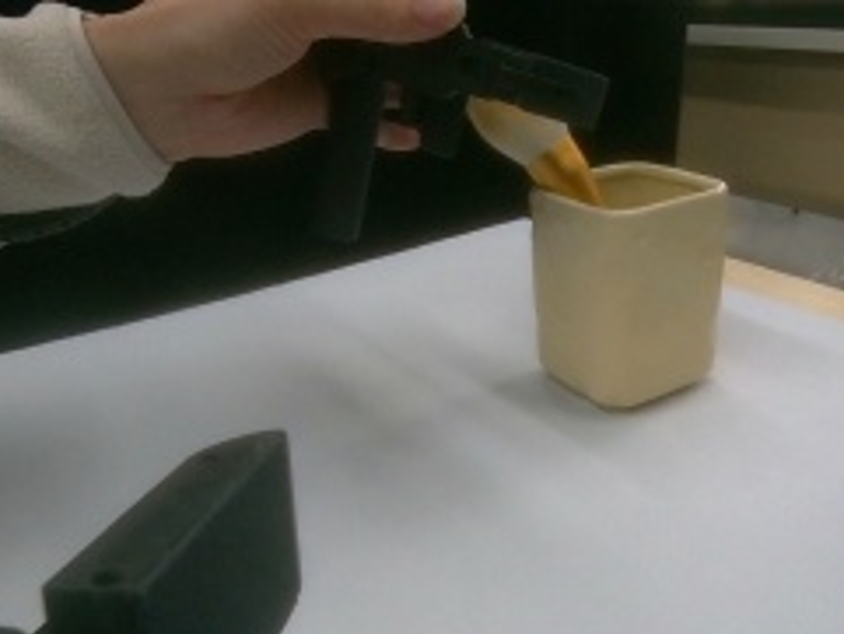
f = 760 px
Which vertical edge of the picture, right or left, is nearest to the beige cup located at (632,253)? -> right
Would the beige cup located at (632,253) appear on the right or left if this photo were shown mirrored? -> left
